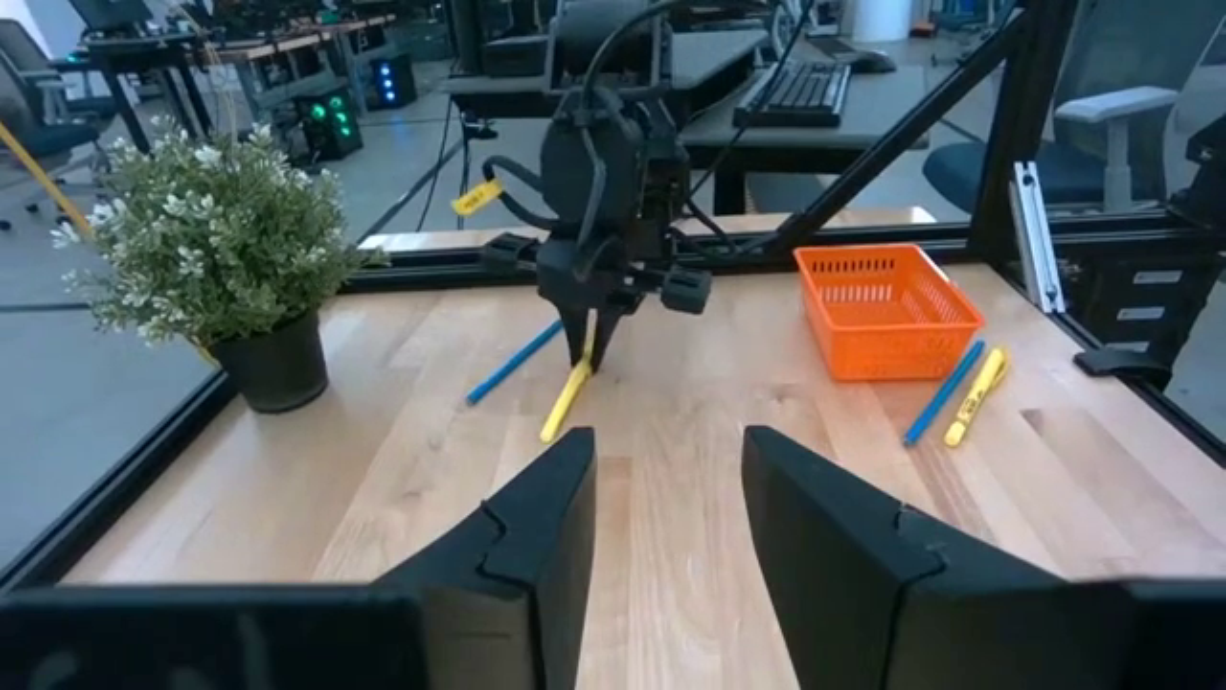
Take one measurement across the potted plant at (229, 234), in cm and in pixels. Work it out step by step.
Physical size ≈ 14.7 cm
Opposite edges: (175, 336), (277, 147)
Apparent size = √((277 − 175)² + (336 − 147)²) = 215 px
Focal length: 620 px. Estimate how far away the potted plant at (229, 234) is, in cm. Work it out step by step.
Depth = focal length × physical size ÷ apparent size = 620 × 14.7 ÷ 215 = 42.4 cm
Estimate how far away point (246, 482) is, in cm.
44.0
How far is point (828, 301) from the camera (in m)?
0.59
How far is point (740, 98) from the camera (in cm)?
109.3
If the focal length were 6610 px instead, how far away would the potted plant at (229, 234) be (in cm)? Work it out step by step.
Depth = focal length × physical size ÷ apparent size = 6610 × 14.7 ÷ 215 = 451.9 cm
